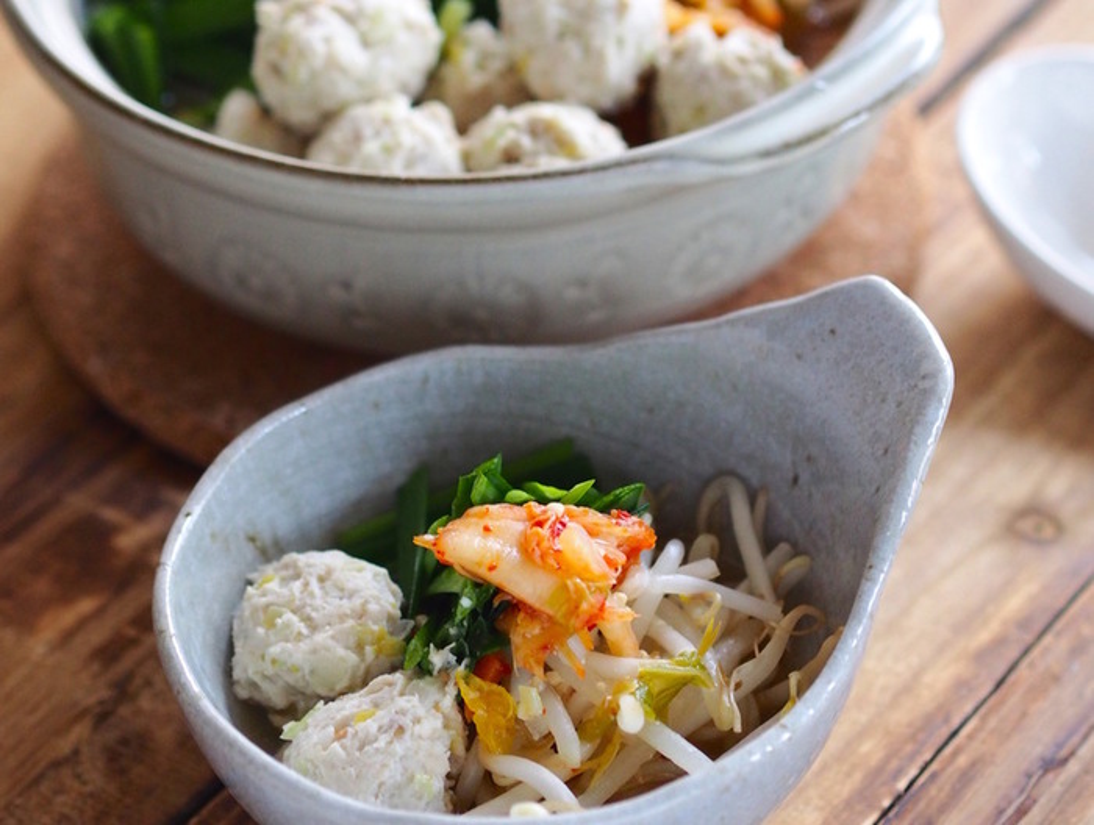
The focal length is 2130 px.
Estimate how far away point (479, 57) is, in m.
0.510
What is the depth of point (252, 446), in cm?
42.8
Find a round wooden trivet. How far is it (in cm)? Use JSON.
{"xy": [263, 367], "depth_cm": 51.9}
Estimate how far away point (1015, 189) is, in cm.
55.8
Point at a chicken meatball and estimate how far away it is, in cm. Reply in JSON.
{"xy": [385, 742], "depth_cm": 38.1}
